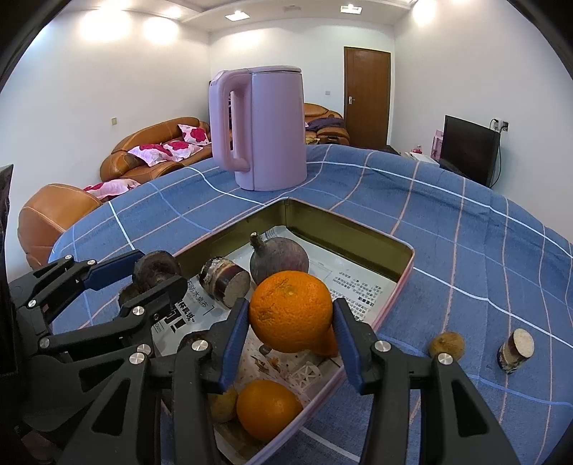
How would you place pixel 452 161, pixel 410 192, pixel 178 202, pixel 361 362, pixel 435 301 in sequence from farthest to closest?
pixel 452 161, pixel 178 202, pixel 410 192, pixel 435 301, pixel 361 362

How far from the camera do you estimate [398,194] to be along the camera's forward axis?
0.309m

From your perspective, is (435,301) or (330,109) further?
(330,109)

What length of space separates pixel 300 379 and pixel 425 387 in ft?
0.296

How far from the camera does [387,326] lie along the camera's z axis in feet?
0.512

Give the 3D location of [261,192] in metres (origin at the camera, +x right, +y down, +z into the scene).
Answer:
(-0.045, -0.089, 0.357)

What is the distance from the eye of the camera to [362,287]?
18.6 centimetres

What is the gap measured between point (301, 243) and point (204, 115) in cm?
432.2

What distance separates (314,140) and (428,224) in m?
2.171

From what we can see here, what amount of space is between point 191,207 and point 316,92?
4.027 meters

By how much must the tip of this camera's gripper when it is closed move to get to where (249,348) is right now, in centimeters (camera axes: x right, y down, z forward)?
(-3.0, 3.7, 1.7)

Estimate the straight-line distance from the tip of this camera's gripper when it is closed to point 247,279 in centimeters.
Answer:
6.0

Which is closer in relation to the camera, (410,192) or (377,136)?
(410,192)

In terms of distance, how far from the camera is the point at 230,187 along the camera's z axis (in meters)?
0.378

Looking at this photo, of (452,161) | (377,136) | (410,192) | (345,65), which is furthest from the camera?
(377,136)

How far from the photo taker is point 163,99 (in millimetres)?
2299

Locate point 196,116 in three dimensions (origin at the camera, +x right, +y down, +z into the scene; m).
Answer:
(-1.652, -2.318, 3.160)

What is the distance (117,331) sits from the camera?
0.075 m

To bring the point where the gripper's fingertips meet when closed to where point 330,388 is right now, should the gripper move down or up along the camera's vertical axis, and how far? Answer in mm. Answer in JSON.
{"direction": "down", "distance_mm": 29}

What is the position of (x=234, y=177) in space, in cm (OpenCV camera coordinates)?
(-10.8, -13.5, 40.8)

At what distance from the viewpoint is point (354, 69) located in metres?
2.835

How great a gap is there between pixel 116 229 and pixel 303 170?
33.2 cm

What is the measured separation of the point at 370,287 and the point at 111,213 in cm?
39.7

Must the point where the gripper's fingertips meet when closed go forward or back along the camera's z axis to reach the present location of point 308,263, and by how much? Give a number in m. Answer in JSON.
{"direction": "forward", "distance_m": 0.045}

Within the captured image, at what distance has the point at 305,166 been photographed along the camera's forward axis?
38.5cm

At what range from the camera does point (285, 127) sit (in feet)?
1.017

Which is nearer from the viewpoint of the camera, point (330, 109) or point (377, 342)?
point (377, 342)
